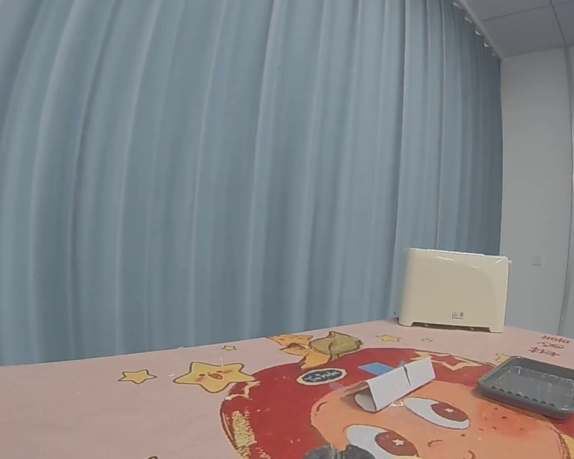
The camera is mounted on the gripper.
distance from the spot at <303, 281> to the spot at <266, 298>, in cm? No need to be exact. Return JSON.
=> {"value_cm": 17}
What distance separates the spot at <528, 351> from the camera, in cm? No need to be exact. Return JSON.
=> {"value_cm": 42}
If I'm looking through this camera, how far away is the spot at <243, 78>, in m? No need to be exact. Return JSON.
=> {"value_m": 1.03}
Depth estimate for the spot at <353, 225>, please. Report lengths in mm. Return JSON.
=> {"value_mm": 1322}
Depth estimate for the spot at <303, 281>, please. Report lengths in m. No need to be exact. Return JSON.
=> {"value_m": 1.19}
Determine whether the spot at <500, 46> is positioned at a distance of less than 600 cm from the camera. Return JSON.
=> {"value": true}
